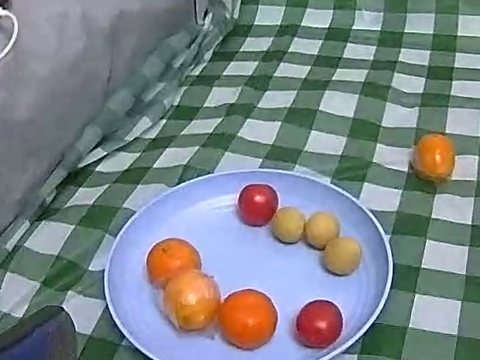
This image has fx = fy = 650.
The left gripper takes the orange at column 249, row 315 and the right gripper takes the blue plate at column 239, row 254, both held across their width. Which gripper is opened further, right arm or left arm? right arm
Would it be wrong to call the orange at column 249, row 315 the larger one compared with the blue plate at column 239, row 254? yes
